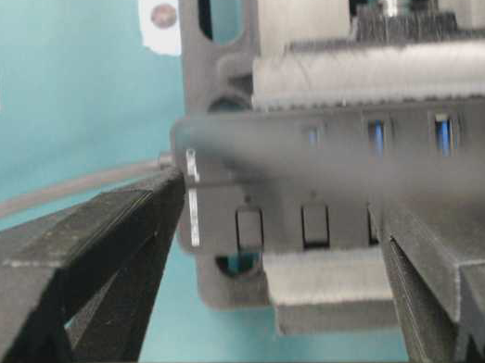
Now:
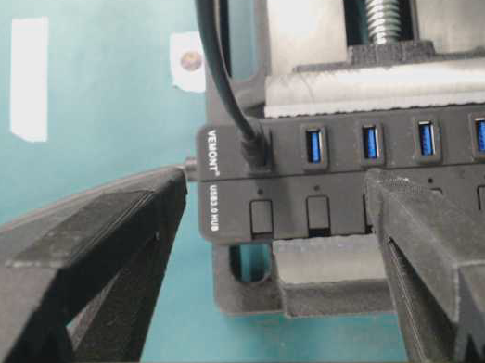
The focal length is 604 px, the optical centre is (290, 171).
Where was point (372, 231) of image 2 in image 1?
[376, 246]
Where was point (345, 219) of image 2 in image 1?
[346, 230]
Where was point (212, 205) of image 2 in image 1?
[192, 214]
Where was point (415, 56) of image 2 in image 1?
[433, 31]
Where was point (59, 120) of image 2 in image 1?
[13, 88]
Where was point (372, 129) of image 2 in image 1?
[380, 125]
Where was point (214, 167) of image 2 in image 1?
[193, 169]
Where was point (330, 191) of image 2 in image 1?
[329, 198]
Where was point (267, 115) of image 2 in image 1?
[255, 106]
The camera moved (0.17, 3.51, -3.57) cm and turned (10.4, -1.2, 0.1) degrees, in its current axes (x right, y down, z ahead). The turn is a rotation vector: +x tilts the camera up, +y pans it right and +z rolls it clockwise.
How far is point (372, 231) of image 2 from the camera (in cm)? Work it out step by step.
Match in image 1: (376, 246)
Lens distortion: small
With the camera's turn undone = (376, 246) rotated by (-10.4, 1.2, -0.1) degrees = (393, 361)
Shift in y = 361 - 231 = 130 px
Pixels from centre = 361 - 171 = 190 px
Depth = (focal length × move down - pixels from centre × move ahead) / shift = (604 × 3.51 - 190 × (-3.57)) / 130 = (2120.04 - (-678.3)) / 130 = 2798.34 / 130 = 21.5 cm
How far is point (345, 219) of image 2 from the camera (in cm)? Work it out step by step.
Match in image 1: (346, 230)
Lens distortion: small
With the camera's turn undone = (346, 230) rotated by (-10.4, 1.2, -0.1) degrees = (361, 344)
Shift in y = 344 - 219 = 125 px
Pixels from centre = 344 - 171 = 173 px
Depth = (focal length × move down - pixels from centre × move ahead) / shift = (604 × 3.51 - 173 × (-3.57)) / 125 = (2120.04 - (-617.61)) / 125 = 2737.65 / 125 = 21.9 cm
